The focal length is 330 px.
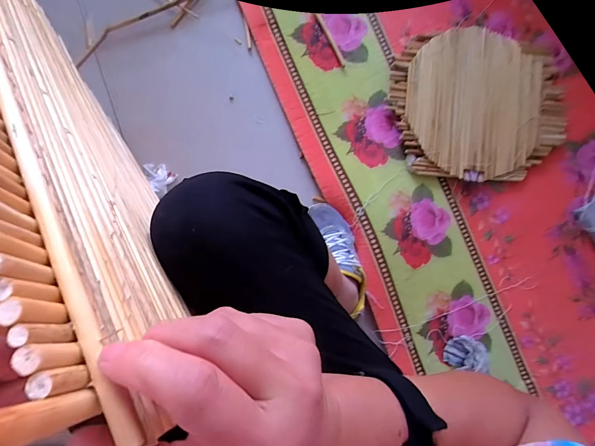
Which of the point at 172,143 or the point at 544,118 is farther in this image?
the point at 544,118

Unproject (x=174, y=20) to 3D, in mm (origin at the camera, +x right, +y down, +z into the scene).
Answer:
(-255, -419, 680)

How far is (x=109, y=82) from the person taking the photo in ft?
2.173

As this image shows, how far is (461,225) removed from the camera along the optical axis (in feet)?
2.323

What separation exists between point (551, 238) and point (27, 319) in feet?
2.936

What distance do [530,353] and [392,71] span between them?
67.7 cm

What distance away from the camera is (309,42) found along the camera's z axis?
708 mm

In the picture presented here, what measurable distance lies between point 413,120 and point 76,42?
0.770 meters

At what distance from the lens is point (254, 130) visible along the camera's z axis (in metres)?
0.683

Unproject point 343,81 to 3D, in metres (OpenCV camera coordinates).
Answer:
(0.099, -0.303, 0.707)

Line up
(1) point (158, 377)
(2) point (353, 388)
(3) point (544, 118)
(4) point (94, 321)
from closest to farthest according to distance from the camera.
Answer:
(1) point (158, 377)
(4) point (94, 321)
(2) point (353, 388)
(3) point (544, 118)

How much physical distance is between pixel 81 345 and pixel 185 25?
0.737 meters

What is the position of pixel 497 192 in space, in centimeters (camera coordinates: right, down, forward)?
(43.2, -6.6, 71.1)

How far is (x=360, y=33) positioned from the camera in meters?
0.724

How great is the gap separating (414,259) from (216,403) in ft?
2.015

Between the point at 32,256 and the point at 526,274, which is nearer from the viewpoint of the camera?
the point at 32,256

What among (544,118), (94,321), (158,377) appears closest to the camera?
(158,377)

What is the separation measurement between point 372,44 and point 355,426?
74.8 centimetres

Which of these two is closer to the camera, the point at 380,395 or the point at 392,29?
the point at 380,395

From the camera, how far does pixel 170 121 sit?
2.265ft

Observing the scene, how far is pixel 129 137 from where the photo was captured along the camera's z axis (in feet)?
2.195

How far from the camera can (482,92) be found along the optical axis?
28.12 inches

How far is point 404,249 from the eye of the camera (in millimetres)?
662
